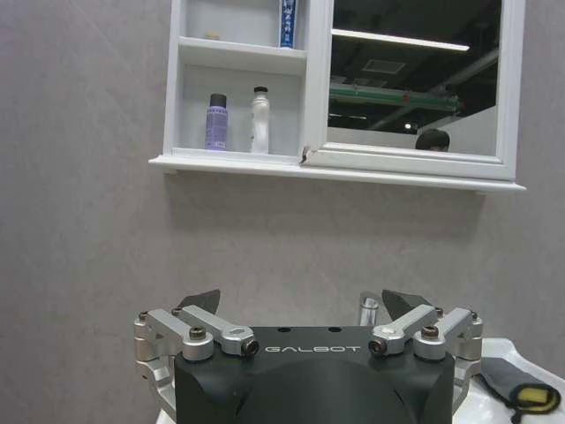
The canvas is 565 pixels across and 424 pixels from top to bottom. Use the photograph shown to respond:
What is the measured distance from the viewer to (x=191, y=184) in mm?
787

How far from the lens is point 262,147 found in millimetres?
729

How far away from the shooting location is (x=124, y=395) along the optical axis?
2.546ft

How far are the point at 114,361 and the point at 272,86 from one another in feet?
2.37

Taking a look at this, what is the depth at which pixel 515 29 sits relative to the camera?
29.89 inches

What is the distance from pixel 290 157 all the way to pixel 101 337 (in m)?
0.58

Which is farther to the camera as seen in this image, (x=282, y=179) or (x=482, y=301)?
(x=482, y=301)

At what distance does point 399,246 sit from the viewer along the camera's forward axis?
2.787ft

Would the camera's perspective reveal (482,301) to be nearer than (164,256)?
No

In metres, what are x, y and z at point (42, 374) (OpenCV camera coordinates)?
(-0.531, 0.347, 0.755)

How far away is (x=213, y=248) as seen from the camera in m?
0.80

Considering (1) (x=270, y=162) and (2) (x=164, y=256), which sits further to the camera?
(2) (x=164, y=256)

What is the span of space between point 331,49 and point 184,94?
33.5 centimetres

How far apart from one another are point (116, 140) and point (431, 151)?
701 mm

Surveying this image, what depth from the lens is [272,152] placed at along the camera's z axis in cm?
80.8

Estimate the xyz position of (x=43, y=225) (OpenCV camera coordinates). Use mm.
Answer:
(-527, 20, 752)

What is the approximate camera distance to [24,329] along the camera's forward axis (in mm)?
749

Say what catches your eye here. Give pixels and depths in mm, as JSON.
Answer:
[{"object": "towel", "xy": [523, 393], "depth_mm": 680}]
